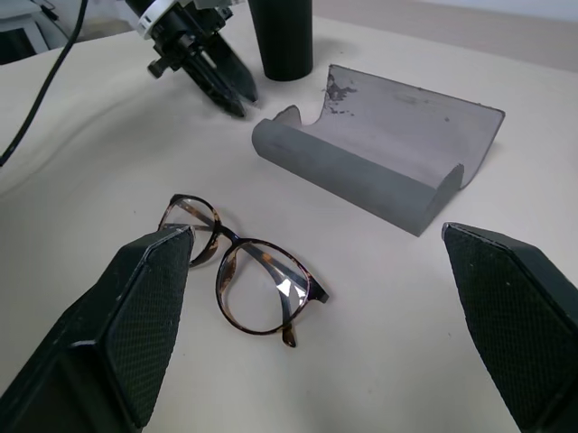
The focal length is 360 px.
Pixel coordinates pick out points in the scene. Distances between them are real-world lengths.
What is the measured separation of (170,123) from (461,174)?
0.917 ft

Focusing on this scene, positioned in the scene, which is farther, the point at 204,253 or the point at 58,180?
the point at 58,180

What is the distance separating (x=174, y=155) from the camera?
322 millimetres

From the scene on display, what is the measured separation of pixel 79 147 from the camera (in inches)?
13.78

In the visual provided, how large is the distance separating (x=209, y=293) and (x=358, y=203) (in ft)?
0.39

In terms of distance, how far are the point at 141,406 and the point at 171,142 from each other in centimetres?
30.3

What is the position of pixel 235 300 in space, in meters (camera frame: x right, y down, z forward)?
(-0.027, 0.048, 0.200)

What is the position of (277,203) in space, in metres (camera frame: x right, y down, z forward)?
(-0.005, -0.009, 0.261)

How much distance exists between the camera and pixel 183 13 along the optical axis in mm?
305

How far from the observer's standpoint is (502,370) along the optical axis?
0.240 ft

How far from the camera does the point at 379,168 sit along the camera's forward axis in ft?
0.78

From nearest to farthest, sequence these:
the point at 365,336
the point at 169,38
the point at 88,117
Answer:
the point at 365,336 → the point at 169,38 → the point at 88,117

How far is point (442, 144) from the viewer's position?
0.29 metres

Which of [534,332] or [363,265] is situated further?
[363,265]

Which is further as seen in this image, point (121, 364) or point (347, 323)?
point (347, 323)

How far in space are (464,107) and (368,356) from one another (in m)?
0.21

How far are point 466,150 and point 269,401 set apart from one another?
233mm

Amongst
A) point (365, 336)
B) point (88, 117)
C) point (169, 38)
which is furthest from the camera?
point (88, 117)

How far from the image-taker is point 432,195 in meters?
0.22

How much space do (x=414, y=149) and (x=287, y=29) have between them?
200 millimetres

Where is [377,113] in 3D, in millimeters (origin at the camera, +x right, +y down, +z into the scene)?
(82, -91, 316)

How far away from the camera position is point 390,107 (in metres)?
0.31

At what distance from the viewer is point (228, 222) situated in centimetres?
25.0
